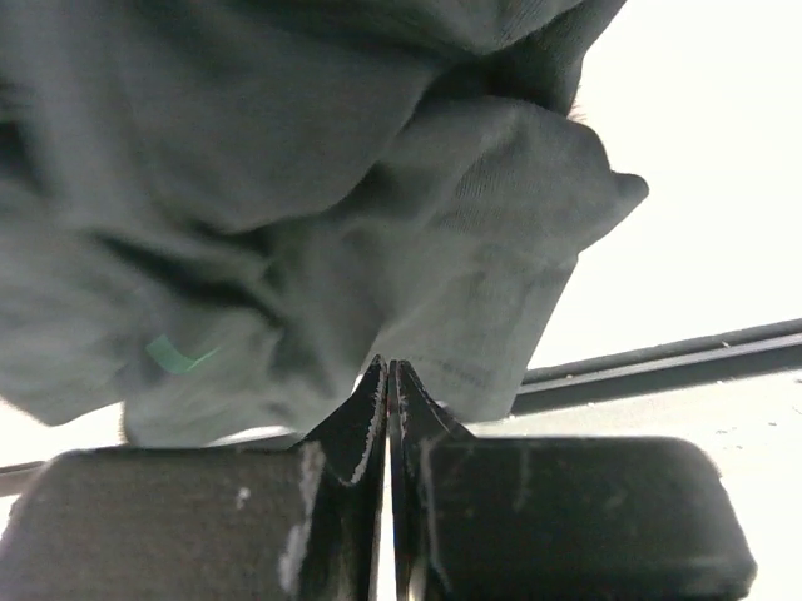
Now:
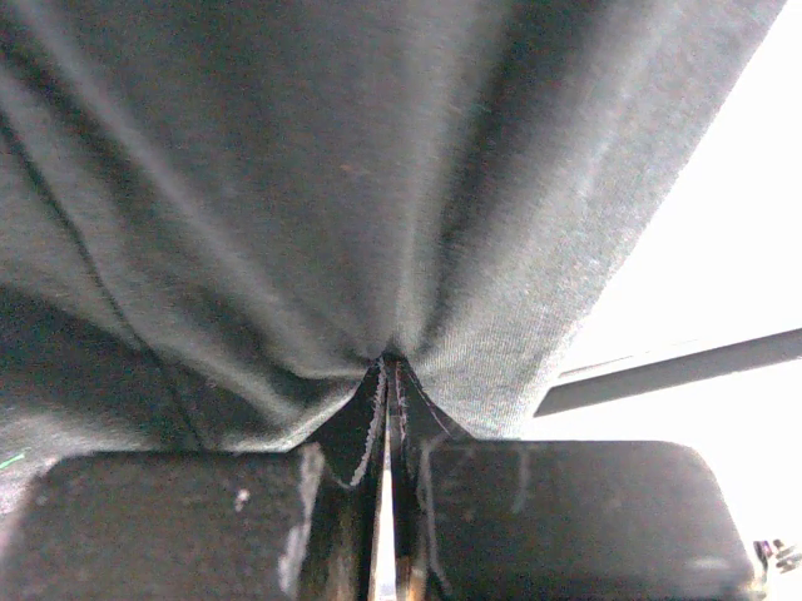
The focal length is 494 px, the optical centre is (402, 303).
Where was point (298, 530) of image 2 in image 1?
on the gripper
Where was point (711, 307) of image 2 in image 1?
[718, 314]
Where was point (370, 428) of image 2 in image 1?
on the gripper
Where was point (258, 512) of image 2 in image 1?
on the gripper
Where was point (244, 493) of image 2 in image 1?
on the gripper
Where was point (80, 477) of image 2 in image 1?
on the gripper
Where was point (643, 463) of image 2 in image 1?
on the gripper
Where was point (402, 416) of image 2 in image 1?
on the gripper
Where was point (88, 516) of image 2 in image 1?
on the gripper
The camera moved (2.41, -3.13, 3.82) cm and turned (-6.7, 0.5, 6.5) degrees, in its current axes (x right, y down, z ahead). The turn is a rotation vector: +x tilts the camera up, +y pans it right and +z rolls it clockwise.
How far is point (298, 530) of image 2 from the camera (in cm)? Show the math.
Same point in image 1: it moves with the camera, so can't triangulate
Estimated depth ≈ 3.1 cm
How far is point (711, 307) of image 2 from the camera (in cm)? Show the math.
Same point in image 1: (718, 314)
Lens distortion: small
Without the rotation = (718, 314) rotated by (6.7, -0.5, -6.5) degrees = (711, 220)
Shift in y = 220 - 307 = -87 px
Pixels from centre = 220 - 303 = -83 px
Depth = (focal length * move down - pixels from centre * move ahead) / shift = (494 * (-3.13) - (-83) * 3.82) / (-87) = (-1546.22 - (-317.06)) / (-87) = -1229.16 / (-87) = 14.1 cm
